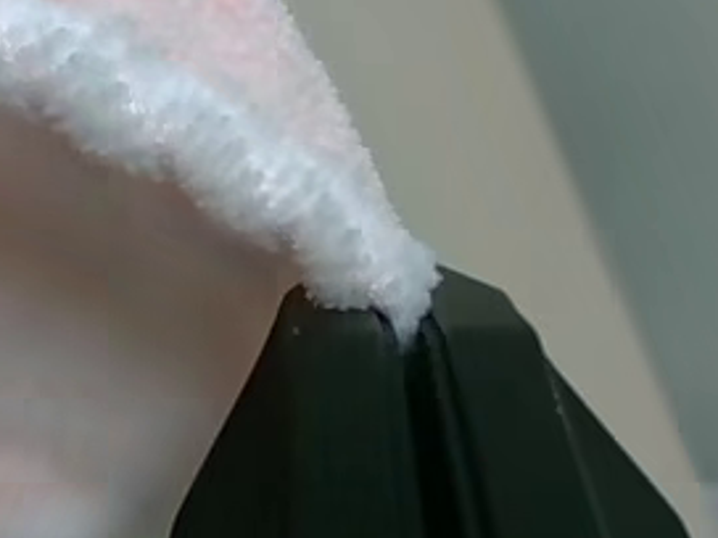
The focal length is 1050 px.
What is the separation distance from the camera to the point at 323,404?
0.07 metres

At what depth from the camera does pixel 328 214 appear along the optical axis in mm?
79

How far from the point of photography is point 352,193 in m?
0.08

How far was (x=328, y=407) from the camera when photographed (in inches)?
2.80

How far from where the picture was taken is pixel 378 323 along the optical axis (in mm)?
80

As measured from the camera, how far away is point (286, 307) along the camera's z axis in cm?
7.9

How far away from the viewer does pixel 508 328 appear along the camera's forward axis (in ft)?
0.26

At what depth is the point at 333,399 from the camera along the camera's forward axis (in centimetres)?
7.2

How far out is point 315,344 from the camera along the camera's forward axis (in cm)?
7.5
